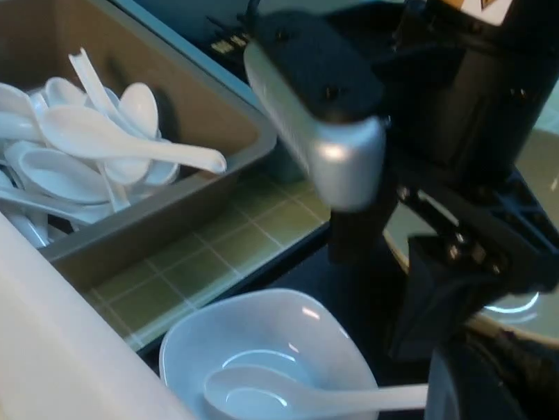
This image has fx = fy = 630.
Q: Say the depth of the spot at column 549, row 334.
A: Its depth is about 0.448 m.
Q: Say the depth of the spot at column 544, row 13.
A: Its depth is about 0.203 m.
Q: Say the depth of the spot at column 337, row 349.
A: Its depth is about 0.423 m.
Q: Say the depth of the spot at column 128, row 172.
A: Its depth is about 0.462 m.
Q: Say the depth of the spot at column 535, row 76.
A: Its depth is about 0.215 m.
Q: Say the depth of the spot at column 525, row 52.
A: Its depth is about 0.211 m.
